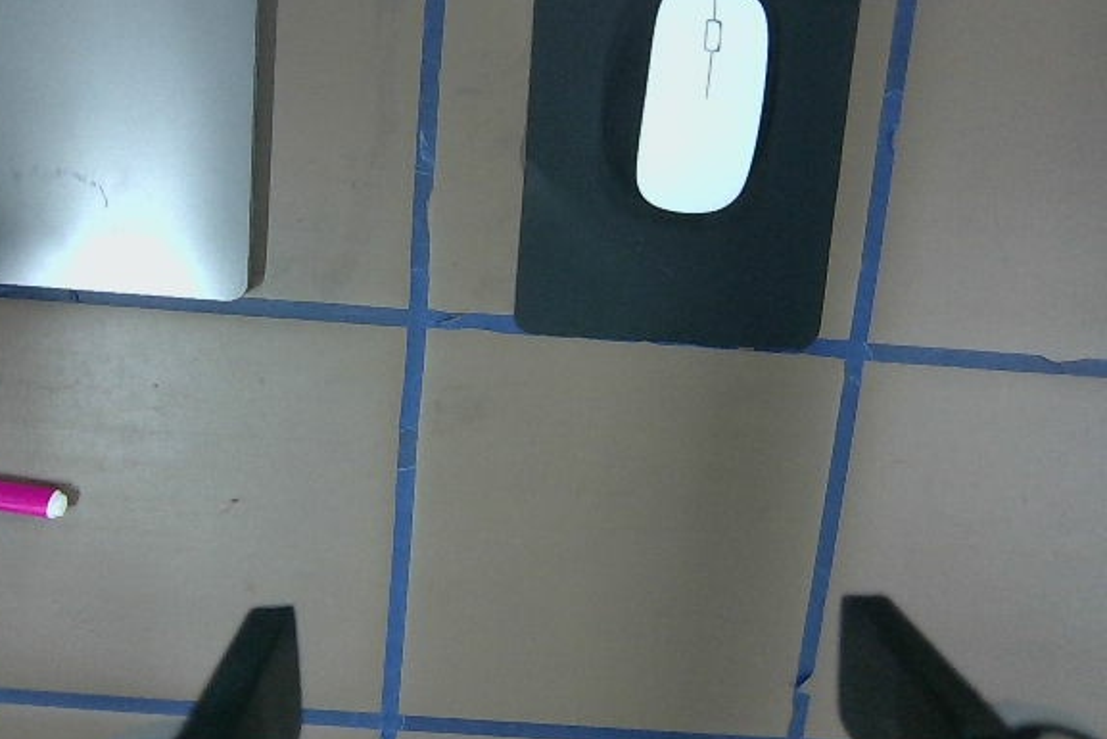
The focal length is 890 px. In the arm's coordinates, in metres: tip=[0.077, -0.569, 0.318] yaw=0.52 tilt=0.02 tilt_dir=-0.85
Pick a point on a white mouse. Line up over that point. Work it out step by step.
White mouse: at (699, 127)
Going straight down, the gripper lands at: (519, 340)
Error right in the image ≈ 0.090 m
Error up in the image ≈ 0.110 m
Image right, in the arm's axes = (cos(yaw), sin(yaw)) = (cos(0.52), sin(0.52)) = (0.868, 0.497)
Image up, in the arm's axes = (-sin(yaw), cos(yaw)) = (-0.497, 0.868)
Move = error right · image right + error up · image up = 0.090 · (0.868, 0.497) + 0.110 · (-0.497, 0.868) = (0.023, 0.140) m
Goal = tip + move = (0.077, -0.569) + (0.023, 0.140) = (0.100, -0.429) m
Distance to move = √(0.023² + 0.140²) = 0.142 m
Lined up to begin with (within 0.02 m)? 0.142 ≥ 0.02, so no
